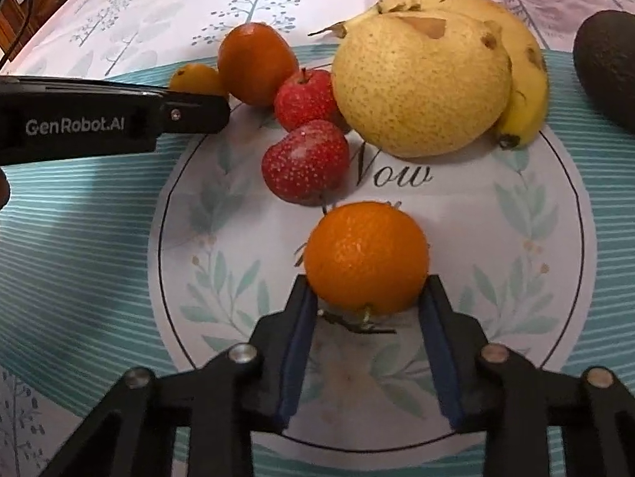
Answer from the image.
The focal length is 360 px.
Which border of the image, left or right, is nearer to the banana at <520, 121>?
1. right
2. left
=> 1
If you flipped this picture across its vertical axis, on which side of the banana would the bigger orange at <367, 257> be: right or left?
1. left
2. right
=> 2
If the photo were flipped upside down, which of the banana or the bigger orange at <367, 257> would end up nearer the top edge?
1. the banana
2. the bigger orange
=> 2
